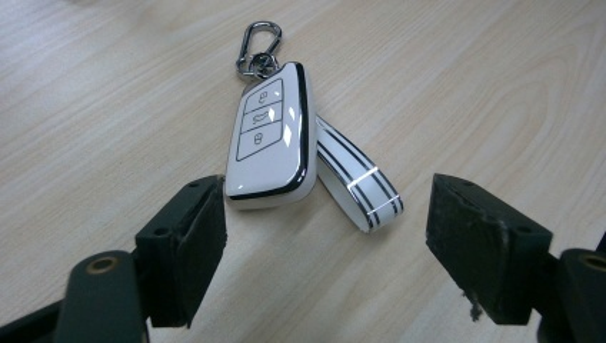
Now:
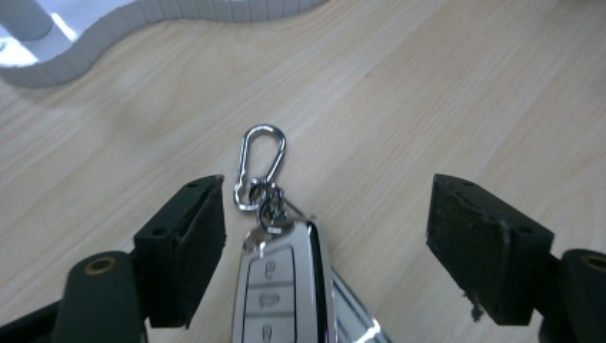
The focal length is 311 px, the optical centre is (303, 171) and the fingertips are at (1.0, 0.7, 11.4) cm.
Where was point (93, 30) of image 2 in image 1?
out of view
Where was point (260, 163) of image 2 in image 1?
[260, 48]
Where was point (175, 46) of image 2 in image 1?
out of view
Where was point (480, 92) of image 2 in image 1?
[452, 9]
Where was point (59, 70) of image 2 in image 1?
out of view
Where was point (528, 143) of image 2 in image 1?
[492, 46]
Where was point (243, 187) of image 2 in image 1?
[245, 60]
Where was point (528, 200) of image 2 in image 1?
[490, 86]
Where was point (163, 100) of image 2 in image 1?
[181, 4]
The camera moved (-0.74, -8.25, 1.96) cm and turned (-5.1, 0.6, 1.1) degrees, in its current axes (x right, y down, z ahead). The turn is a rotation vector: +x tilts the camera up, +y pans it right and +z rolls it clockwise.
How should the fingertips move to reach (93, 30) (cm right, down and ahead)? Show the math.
Match in image 1: out of view, so can't triangulate
Estimated depth: about 16.2 cm
Right of the camera = (x - centre x) * depth / focal length = (93 - 303) * 16.2 / 311 = -10.9 cm
Down from the camera = (y - centre y) * depth / focal length = (30 - 171) * 16.2 / 311 = -7.3 cm
Offset = (right, down, depth) - fingertips = (-10.9, -7.3, 16.2) - (1.0, 0.7, 11.4) = (-11.9, -8.0, 4.8) cm
Between the fingers? no
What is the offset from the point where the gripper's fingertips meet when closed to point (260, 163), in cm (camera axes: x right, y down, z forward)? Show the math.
Match in image 1: (260, 48)
Lens distortion: small
Corrected for the turn = (260, 48) rotated by (5.1, -0.6, -1.1) degrees = (252, 15)
Parallax in y = 15 - 163 = -148 px
Pixels from centre = 15 - 171 = -156 px
Depth = (focal length * move down - pixels from centre * move ahead) / parallax = (311 * (-8.25) - (-156) * 1.96) / (-148) = (-2565.75 - (-305.76)) / (-148) = -2259.99 / (-148) = 15.3 cm
Right of the camera = (x - centre x) * depth / focal length = (260 - 303) * 15.3 / 311 = -2.1 cm
Down from the camera = (y - centre y) * depth / focal length = (163 - 171) * 15.3 / 311 = -0.4 cm
Offset = (right, down, depth) - fingertips = (-2.1, -0.4, 15.3) - (1.0, 0.7, 11.4) = (-3.1, -1.1, 3.9) cm
Between the fingers? no
